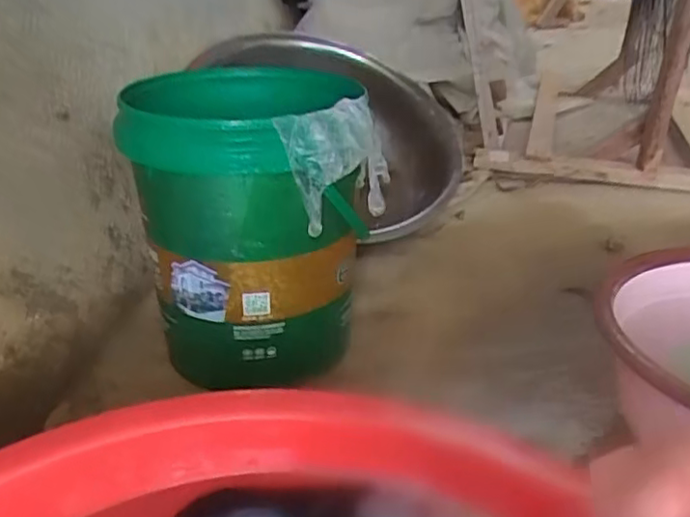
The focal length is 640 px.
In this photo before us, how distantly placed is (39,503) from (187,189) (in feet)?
1.08

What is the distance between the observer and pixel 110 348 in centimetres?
88.2

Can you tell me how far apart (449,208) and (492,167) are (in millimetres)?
316

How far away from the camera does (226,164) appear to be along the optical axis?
0.65 metres

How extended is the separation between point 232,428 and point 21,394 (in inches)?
12.94

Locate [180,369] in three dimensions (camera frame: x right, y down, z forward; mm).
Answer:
(-213, 145, 827)

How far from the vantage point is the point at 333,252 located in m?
0.78

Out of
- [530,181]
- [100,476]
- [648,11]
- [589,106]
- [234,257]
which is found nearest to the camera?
[100,476]

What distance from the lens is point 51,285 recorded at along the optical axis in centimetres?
78.1

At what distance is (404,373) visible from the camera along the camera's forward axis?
0.90m

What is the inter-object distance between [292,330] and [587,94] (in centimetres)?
211.0

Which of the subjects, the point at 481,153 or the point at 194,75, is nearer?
the point at 194,75

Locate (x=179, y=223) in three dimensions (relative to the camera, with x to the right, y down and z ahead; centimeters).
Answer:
(-18.9, -4.0, 72.9)

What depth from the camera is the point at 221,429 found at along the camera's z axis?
54.5cm

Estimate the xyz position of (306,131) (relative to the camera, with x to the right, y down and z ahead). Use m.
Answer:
(-0.039, -0.127, 0.639)

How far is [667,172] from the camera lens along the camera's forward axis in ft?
5.04

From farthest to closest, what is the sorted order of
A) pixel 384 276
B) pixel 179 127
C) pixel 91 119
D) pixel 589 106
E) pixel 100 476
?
1. pixel 589 106
2. pixel 384 276
3. pixel 91 119
4. pixel 179 127
5. pixel 100 476

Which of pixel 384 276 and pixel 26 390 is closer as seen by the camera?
pixel 26 390

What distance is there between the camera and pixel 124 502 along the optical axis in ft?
1.74

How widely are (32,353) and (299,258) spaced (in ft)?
1.10

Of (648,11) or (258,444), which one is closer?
(258,444)

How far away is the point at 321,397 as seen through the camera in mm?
558

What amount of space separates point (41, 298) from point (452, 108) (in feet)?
4.29
